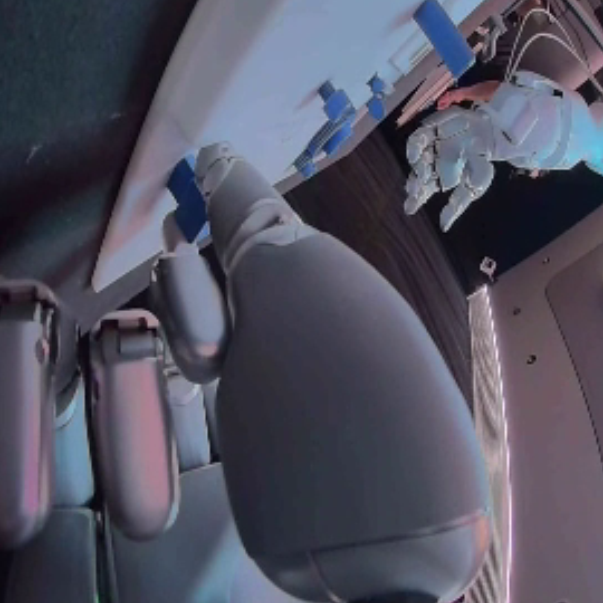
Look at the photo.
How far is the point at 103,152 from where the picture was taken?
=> 7.9 centimetres.
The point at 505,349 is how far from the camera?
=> 222.4 centimetres.
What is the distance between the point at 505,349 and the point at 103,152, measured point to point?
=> 281.7 centimetres.
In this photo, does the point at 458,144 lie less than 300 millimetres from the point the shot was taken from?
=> No.
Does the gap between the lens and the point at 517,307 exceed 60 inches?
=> Yes.
